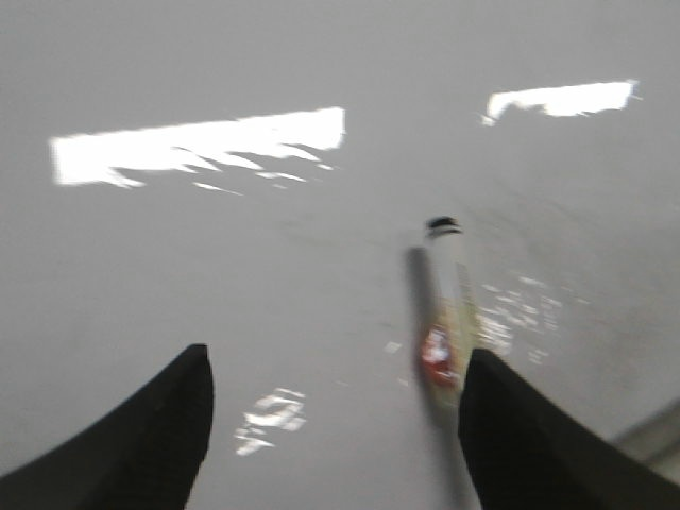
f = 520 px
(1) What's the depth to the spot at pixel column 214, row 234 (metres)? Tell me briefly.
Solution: Its depth is about 0.225m.
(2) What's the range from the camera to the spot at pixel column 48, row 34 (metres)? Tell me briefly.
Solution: I'd estimate 0.224m.
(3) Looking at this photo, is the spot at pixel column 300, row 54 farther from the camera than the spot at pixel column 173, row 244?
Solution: yes
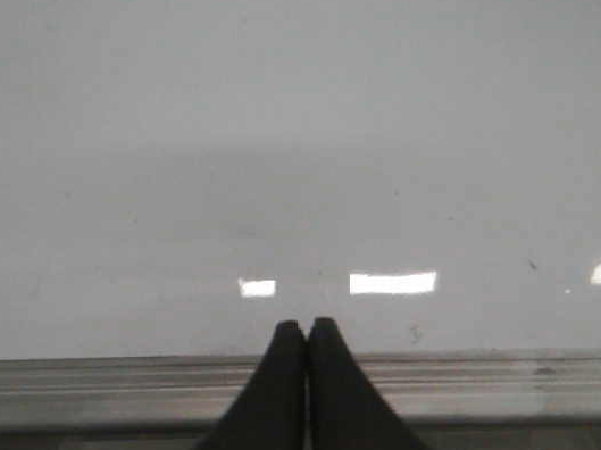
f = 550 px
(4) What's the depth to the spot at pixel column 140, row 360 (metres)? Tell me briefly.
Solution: Its depth is about 0.165m.
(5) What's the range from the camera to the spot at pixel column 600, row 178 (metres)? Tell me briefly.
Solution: I'd estimate 0.167m.
